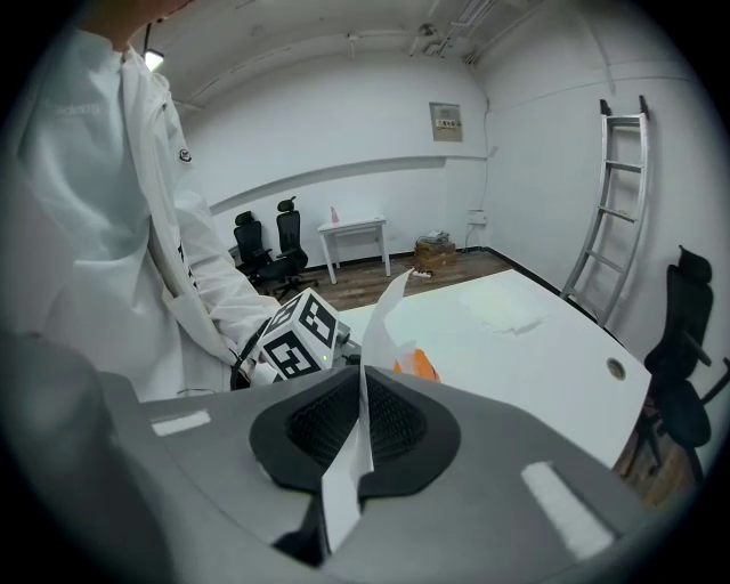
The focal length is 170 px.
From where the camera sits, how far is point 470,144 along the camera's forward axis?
1.557 m

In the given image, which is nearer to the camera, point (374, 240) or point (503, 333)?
point (503, 333)

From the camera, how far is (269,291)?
219.4cm

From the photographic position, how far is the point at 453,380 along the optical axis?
27.9cm

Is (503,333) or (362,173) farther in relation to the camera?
(362,173)

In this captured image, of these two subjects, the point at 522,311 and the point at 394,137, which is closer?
the point at 522,311

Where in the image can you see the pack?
[419, 366]

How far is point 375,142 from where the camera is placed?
159.7cm

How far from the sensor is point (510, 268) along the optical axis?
1795mm

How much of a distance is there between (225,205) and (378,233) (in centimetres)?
224.0

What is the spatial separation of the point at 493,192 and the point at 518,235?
26.54 inches

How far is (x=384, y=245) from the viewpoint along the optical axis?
1.862 meters

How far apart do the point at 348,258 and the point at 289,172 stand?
1.365 meters

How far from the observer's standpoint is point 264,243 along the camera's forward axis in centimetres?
220.1

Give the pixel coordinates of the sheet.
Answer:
(380, 317)

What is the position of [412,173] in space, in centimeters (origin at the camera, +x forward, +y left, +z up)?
(185.2, -55.2, 143.8)

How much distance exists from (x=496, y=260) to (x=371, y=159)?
6.822 feet

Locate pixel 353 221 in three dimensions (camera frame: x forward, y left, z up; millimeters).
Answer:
(1802, 165, 746)

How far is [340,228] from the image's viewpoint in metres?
1.731
